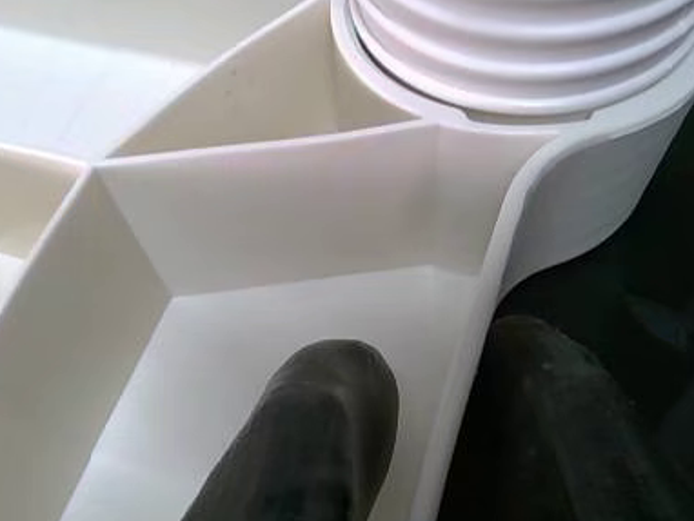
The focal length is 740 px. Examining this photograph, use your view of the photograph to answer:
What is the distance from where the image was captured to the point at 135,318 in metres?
0.135

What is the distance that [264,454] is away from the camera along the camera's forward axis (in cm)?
6.7

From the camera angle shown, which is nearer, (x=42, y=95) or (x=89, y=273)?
(x=89, y=273)

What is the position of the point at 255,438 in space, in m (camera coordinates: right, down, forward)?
(-0.009, 0.017, 0.070)

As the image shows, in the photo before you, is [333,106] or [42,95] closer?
[333,106]

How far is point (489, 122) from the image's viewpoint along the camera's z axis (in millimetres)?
109

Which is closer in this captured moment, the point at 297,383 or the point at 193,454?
the point at 297,383

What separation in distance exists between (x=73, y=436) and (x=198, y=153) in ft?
0.170

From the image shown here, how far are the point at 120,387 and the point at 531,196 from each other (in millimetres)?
80

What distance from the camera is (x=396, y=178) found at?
11.6cm

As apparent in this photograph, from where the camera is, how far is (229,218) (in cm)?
12.6

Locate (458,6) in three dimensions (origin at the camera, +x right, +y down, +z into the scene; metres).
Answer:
(0.014, -0.032, 0.095)

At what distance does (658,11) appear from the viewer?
9.2 centimetres

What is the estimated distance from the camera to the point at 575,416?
6.9 cm

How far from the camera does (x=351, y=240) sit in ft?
0.426

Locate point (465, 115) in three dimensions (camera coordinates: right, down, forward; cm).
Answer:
(1.7, -2.1, 11.0)

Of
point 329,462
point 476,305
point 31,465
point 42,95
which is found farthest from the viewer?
point 42,95

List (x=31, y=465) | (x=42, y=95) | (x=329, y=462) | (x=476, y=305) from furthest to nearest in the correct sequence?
1. (x=42, y=95)
2. (x=31, y=465)
3. (x=476, y=305)
4. (x=329, y=462)

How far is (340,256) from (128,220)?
0.037 meters

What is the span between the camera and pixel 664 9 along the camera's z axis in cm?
9.2

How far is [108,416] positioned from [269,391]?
0.208ft

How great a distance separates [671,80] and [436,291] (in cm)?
5.1

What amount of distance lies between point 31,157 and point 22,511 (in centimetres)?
5.8
